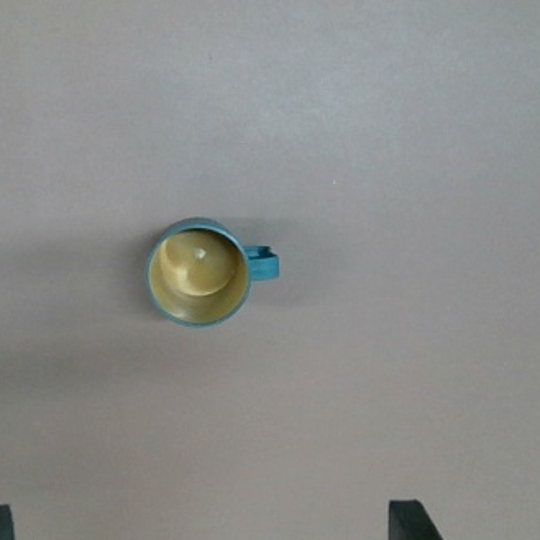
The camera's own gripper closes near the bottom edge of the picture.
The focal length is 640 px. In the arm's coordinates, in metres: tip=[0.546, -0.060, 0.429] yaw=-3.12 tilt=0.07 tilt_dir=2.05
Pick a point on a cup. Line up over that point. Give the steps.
Cup: pixel (202, 276)
Going straight down, the gripper lands at: (211, 264)
Offset right in the picture: about -0.009 m
Offset up in the picture: about -0.011 m
Picture right, in the arm's axes = (cos(yaw), sin(yaw)) = (cos(-3.12), sin(-3.12)) = (-1.000, -0.022)
Picture up, in the arm's axes = (-sin(yaw), cos(yaw)) = (0.022, -1.000)
Move = offset right * picture right + offset up * picture up = -0.009 * (-1.000, -0.022) + (-0.011) * (0.022, -1.000) = (0.009, 0.011) m
New position = tip + move = (0.546, -0.060) + (0.009, 0.011) = (0.555, -0.049) m
Length of the move = sqrt(0.009^2 + 0.011^2) = 0.014 m
Lined up before the move (within 0.02 m)? 0.014 < 0.02, so yes
